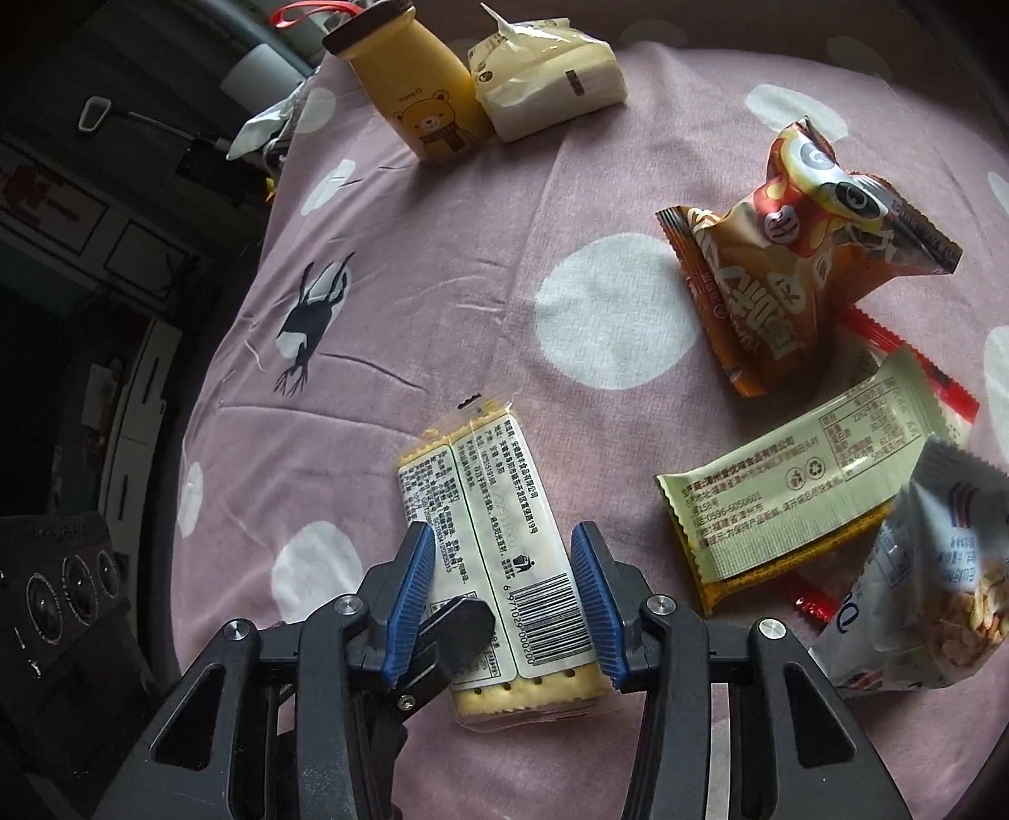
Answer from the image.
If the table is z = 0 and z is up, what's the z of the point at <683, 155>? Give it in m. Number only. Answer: 0.000
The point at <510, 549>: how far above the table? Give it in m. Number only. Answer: 0.019
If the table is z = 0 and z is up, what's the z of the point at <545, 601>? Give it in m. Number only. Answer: 0.018
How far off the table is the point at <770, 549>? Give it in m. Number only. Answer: 0.019
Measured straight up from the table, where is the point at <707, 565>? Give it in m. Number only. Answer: 0.015
